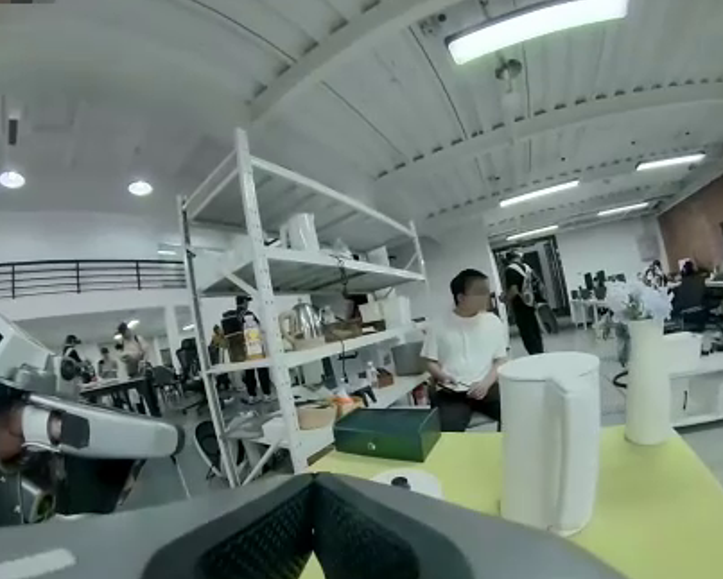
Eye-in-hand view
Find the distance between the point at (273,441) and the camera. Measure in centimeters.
Approximately 97.2 cm.

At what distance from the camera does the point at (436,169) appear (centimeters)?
Approximately 321.4 cm.

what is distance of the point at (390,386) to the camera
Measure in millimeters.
Approximately 1747 mm.

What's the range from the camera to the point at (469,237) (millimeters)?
Approximately 5689 mm.

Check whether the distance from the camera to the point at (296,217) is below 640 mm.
No.

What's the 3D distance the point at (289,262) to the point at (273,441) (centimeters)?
Approximately 78.8 cm.

